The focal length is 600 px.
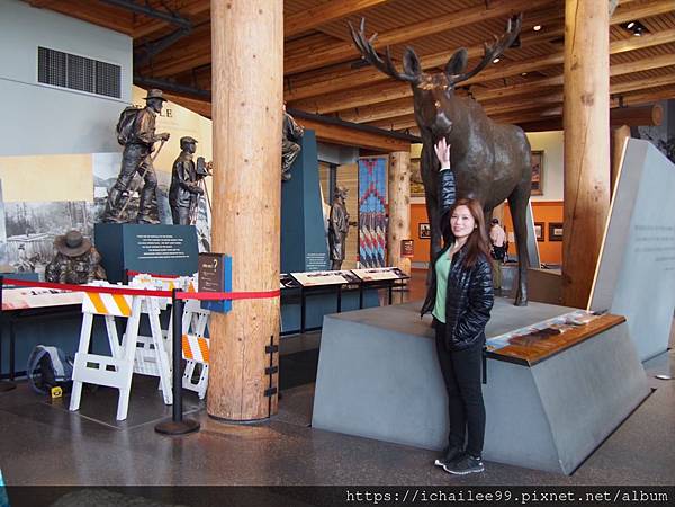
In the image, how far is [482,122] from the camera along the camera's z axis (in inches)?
144

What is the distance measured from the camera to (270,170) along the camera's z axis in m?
3.72

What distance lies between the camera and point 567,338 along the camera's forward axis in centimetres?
341

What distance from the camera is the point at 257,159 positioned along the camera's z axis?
3641 millimetres

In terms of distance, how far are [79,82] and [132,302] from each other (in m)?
5.15

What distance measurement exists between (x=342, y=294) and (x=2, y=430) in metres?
4.95

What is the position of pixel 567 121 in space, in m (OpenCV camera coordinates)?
(2.34, -1.35, 6.10)

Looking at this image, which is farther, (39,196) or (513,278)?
(513,278)

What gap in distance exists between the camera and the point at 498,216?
13.6 metres

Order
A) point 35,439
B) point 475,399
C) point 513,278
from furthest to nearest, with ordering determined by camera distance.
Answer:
point 513,278 > point 35,439 > point 475,399

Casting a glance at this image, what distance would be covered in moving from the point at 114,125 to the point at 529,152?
6.06 metres

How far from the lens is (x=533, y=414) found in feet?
9.37

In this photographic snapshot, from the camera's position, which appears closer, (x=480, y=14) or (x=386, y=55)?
(x=386, y=55)

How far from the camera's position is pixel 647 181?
4.89 metres

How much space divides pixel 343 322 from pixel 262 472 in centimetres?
102

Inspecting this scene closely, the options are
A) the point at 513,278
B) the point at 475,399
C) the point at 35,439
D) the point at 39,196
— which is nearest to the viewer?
the point at 475,399

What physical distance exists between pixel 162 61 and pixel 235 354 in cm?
771

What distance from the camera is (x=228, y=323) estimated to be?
3662 millimetres

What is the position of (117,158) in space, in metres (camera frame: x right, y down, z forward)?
(-2.98, -1.29, 8.12)

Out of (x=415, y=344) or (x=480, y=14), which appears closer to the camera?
(x=415, y=344)

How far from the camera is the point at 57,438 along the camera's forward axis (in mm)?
3316

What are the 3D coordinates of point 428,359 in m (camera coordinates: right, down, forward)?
(0.49, 0.57, 3.21)

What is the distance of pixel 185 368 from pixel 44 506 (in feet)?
6.90
